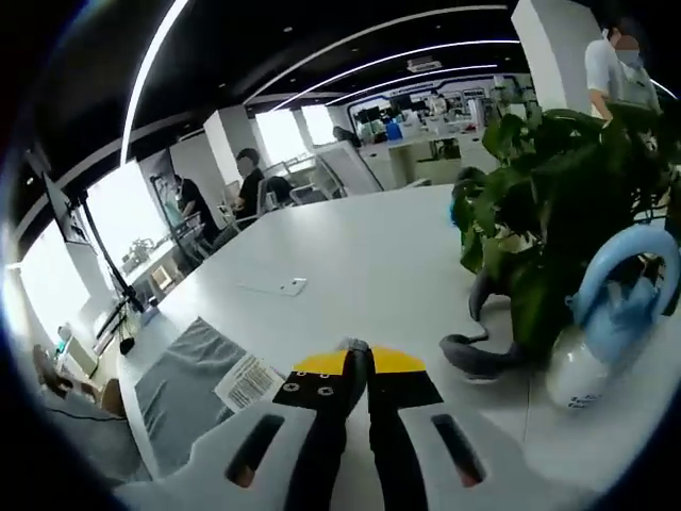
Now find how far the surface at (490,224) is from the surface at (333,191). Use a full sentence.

As the crow flies, the surface at (333,191) to the surface at (490,224) is 2.02 metres.

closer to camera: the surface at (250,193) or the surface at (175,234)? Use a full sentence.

Of the surface at (250,193) and the surface at (175,234), the one in front from the camera's view is the surface at (175,234).

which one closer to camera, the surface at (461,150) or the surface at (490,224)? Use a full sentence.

Checking the surface at (461,150) against the surface at (490,224), the one with less depth is the surface at (490,224).

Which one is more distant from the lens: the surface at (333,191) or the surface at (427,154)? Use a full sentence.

Ranking the surface at (333,191) and the surface at (427,154) by depth, the farther comes out as the surface at (427,154).

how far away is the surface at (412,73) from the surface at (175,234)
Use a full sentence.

Measured in 3D, the distance from the surface at (175,234) to the surface at (412,73) is 6.63 metres.

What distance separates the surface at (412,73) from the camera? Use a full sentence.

Along the camera's viewing axis, the surface at (412,73) is 4.77 metres out.

